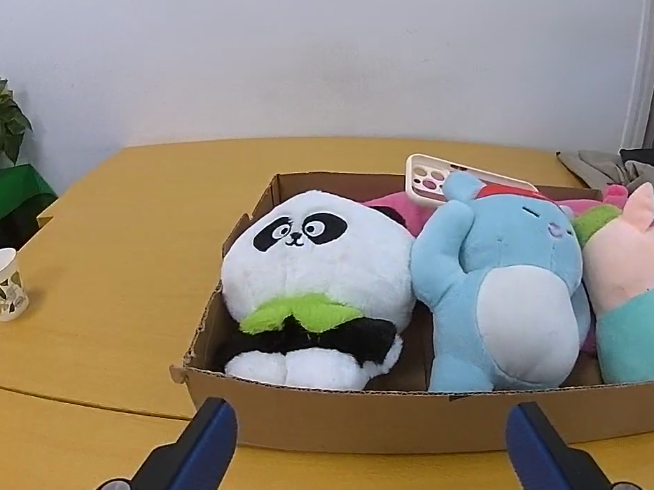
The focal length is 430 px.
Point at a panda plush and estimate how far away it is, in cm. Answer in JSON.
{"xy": [318, 285], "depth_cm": 29.6}
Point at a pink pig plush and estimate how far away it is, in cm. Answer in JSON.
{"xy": [637, 292], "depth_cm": 29.7}
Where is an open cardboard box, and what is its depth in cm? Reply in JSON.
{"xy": [437, 421], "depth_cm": 26.8}
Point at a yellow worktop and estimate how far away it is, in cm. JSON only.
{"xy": [101, 334], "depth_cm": 38.8}
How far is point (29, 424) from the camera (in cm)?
28.6
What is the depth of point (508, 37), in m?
0.804
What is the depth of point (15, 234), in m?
0.896
